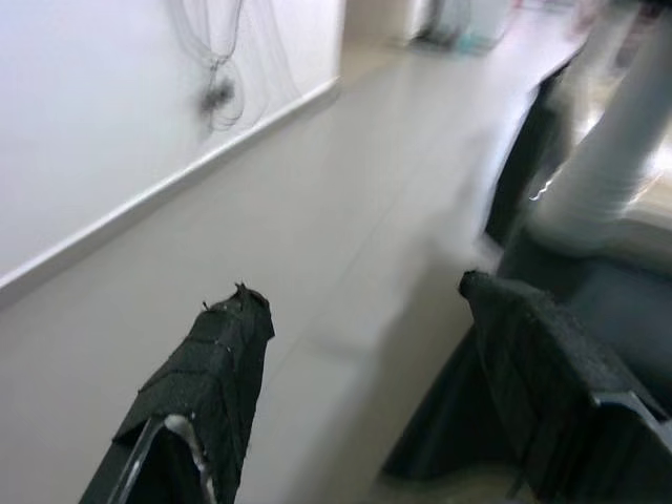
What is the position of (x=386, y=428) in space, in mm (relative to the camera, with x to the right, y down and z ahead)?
(102, 371, 876)

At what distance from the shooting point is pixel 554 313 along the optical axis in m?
0.071

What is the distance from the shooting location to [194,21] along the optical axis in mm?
1166

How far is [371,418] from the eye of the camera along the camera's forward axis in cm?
88.4

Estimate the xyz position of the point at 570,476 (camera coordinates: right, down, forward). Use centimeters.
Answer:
(3.6, 3.5, 6.5)

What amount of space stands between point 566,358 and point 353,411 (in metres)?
0.884

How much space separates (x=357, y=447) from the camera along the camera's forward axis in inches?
33.47

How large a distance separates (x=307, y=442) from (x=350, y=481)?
0.358ft

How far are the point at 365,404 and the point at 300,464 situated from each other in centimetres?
17.7

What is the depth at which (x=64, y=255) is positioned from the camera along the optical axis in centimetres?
106.0

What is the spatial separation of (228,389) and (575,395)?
0.182ft

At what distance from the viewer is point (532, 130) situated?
901mm

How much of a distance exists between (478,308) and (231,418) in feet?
0.198

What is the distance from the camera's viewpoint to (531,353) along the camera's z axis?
0.243 feet

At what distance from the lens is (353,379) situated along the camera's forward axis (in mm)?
929

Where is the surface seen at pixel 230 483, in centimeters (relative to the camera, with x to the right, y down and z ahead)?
(-1.9, 4.1, 7.4)

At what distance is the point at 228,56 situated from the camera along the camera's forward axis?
1.341 meters
